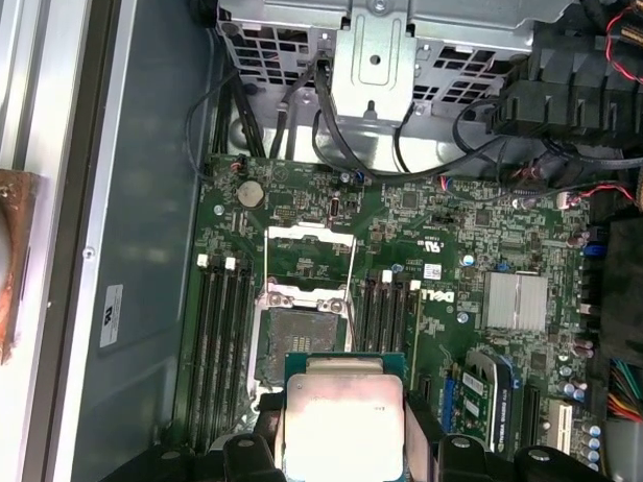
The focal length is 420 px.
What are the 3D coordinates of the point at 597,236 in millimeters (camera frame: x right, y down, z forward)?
(209, -4, 311)

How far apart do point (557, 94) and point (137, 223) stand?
25.8cm

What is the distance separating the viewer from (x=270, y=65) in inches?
11.91

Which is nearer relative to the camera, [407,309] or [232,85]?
[407,309]

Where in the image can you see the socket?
[302,322]

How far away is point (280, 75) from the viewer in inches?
12.52

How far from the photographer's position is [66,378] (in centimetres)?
16.5

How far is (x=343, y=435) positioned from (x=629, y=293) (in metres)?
0.230

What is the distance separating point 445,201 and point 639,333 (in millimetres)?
151

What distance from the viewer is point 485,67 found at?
273 millimetres

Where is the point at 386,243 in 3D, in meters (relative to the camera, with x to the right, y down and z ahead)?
(0.050, 0.002, 0.320)

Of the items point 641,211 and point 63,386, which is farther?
point 641,211

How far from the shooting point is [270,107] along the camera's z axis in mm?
345

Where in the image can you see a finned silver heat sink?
(516,298)

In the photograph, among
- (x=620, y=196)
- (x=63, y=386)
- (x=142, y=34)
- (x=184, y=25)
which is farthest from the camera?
(x=620, y=196)

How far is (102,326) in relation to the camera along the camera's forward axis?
0.198 metres

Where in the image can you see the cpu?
(341,423)

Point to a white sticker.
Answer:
(113, 315)

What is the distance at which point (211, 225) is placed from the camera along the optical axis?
1.048 feet

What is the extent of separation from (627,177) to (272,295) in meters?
0.264

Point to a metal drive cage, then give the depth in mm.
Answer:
(375, 63), 248 mm

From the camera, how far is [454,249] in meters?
0.320
